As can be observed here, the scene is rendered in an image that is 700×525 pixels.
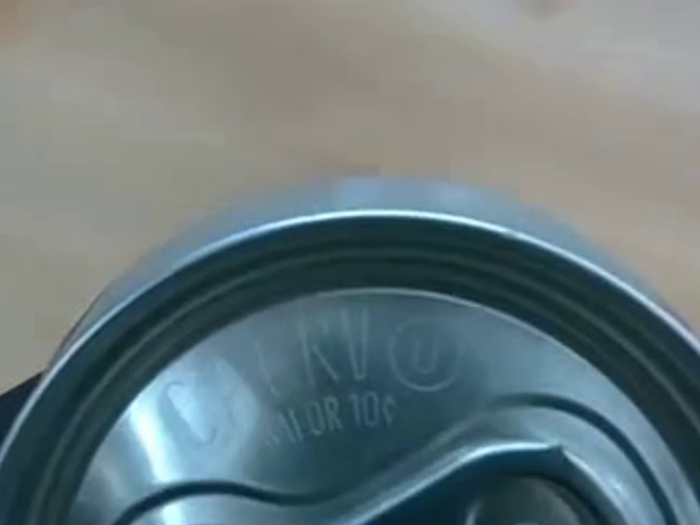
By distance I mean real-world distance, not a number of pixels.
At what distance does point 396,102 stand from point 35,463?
130 millimetres

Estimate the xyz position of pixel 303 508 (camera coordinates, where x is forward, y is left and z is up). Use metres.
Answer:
(0.064, 0.004, -0.022)

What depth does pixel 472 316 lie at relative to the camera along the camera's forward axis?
0.07m

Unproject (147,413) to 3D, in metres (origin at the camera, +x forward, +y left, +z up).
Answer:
(0.067, 0.020, -0.015)

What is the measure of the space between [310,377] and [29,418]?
27 millimetres

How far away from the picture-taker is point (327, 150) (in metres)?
0.17

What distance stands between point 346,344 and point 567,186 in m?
0.12

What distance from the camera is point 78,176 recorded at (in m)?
0.17

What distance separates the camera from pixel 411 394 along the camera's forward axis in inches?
2.64

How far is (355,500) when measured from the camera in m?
0.06

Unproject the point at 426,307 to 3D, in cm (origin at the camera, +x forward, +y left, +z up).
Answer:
(7.1, -0.8, -0.4)

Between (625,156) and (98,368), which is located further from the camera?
(625,156)

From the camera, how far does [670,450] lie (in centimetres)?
7.3

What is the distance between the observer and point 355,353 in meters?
0.07

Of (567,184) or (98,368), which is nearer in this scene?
(98,368)

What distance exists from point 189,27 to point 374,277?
129 millimetres

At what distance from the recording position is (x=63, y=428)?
0.07 metres

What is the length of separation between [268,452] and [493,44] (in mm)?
137

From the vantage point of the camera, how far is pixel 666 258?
0.553 feet

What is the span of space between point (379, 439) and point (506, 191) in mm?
114

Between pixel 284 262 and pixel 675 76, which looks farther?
pixel 675 76
